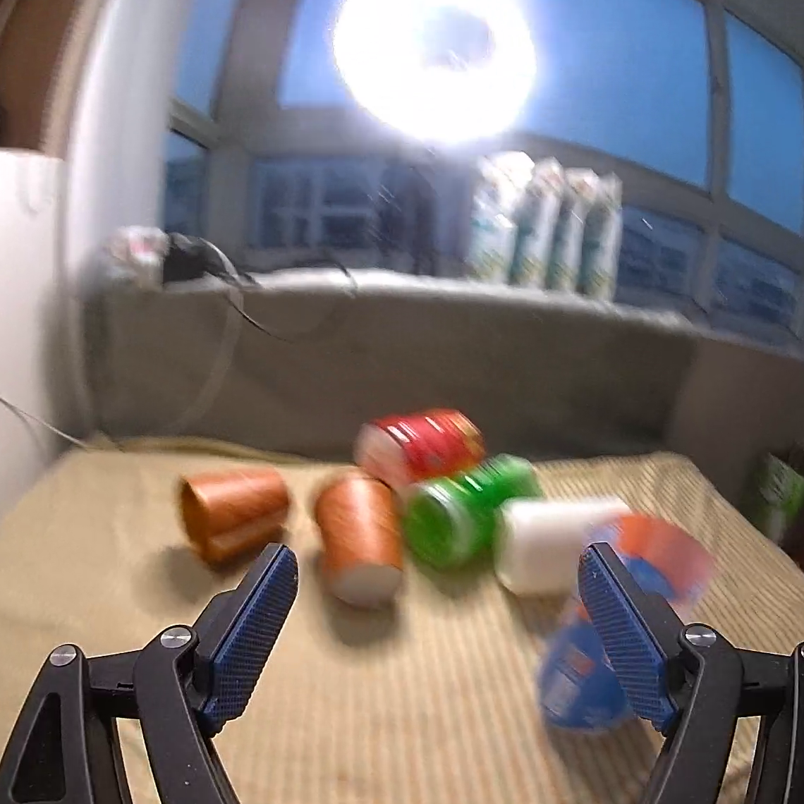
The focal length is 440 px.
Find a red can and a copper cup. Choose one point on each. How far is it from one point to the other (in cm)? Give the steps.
Red can: pixel (401, 451), depth ≈ 35.6 cm
Copper cup: pixel (233, 512), depth ≈ 29.2 cm
Difference in the image plane ≈ 12.9 cm
Depth difference = 35.6 - 29.2 = 6.4 cm
Total distance = √(difference in the image plane² + depth difference²) = √(12.9² + 6.4²) = 14.4 cm
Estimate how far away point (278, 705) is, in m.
0.202
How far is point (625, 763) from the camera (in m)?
0.175
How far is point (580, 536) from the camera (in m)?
0.289
